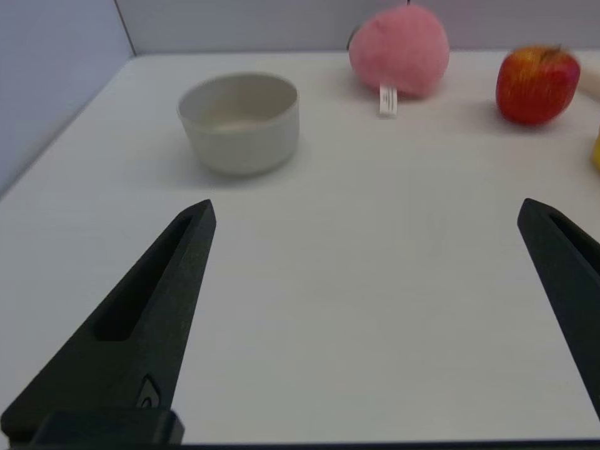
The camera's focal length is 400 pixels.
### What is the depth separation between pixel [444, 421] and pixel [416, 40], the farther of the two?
~21.9 cm

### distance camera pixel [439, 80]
~49.6 cm

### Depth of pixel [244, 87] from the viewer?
~42.0 cm

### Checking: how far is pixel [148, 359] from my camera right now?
~7.9 cm

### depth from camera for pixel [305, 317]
~27.2 cm

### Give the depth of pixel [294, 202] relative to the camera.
~35.3 cm

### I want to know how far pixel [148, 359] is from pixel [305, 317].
~19.9 cm

